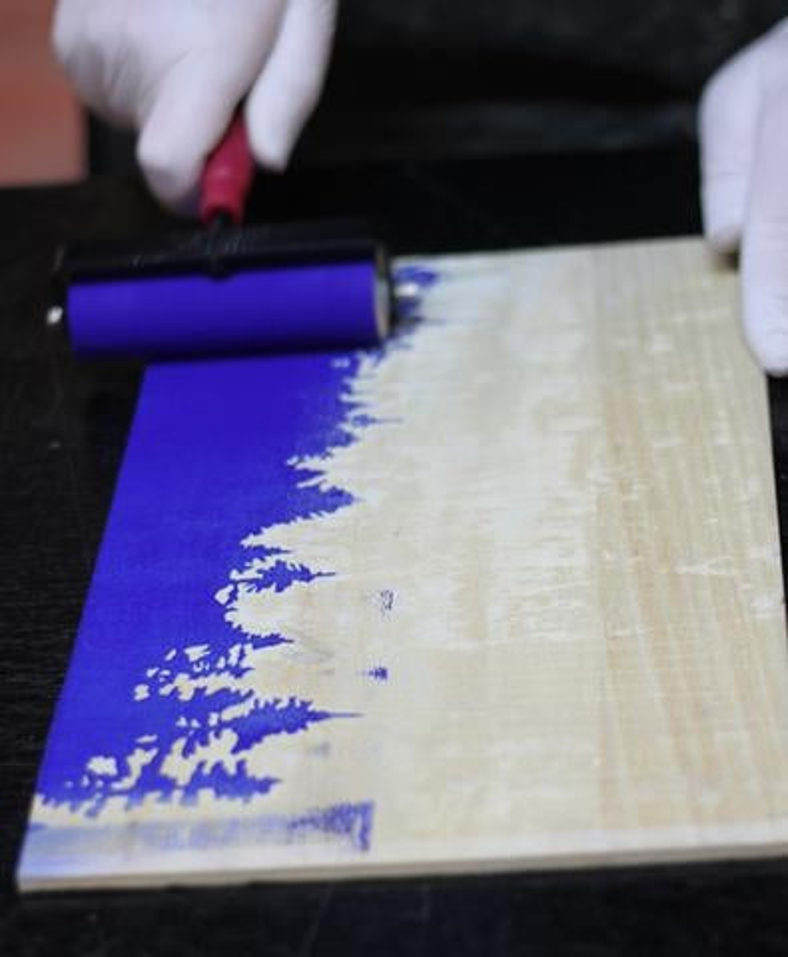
- How long is it, the purple roller? [millimeters]
- about 101 mm
